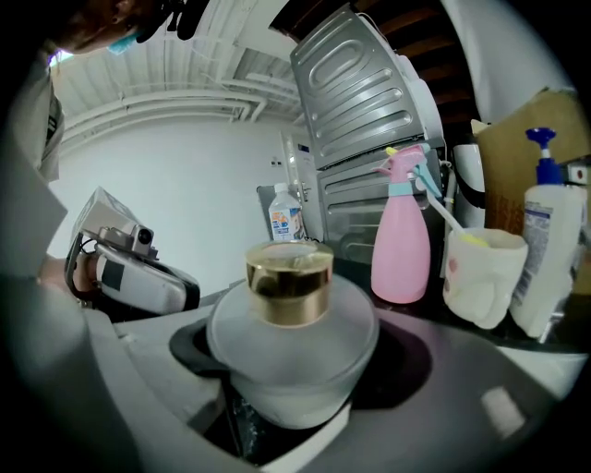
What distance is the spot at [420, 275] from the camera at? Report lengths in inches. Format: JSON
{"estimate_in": 5.3}
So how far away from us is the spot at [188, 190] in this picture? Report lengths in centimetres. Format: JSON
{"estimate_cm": 138.8}
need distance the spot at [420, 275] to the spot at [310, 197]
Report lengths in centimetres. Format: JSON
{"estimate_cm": 242.7}
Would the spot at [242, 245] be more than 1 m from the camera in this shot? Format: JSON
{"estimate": true}
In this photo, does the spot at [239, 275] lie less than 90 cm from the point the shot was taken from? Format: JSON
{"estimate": false}
